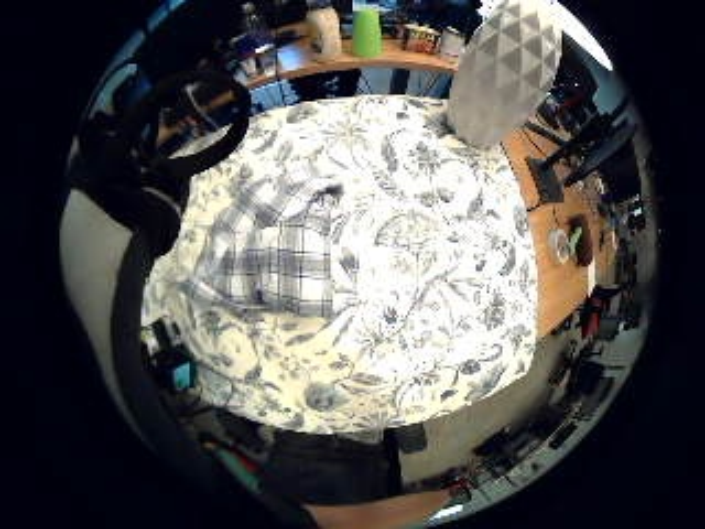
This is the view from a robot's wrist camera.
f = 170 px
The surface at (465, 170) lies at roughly 0.309 m from the camera.
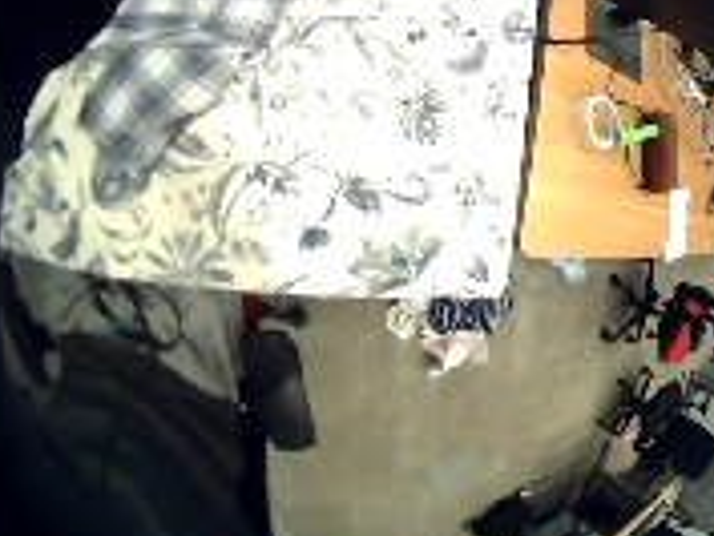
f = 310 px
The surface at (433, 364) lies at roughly 1.600 m from the camera.
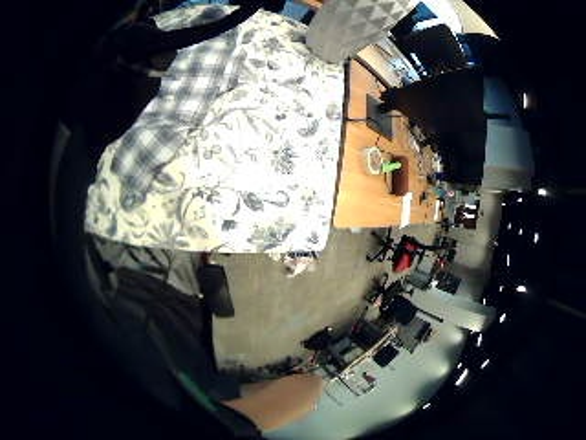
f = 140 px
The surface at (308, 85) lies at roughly 0.309 m from the camera.
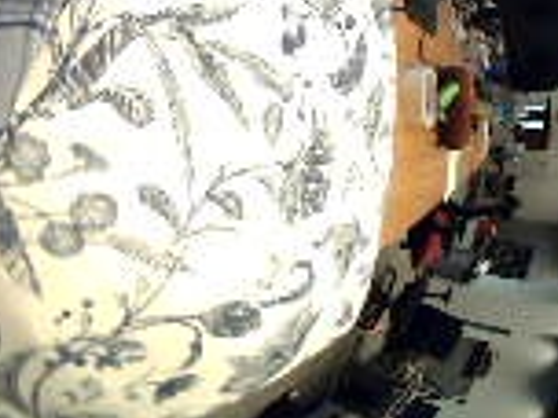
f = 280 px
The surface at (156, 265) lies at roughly 0.173 m from the camera.
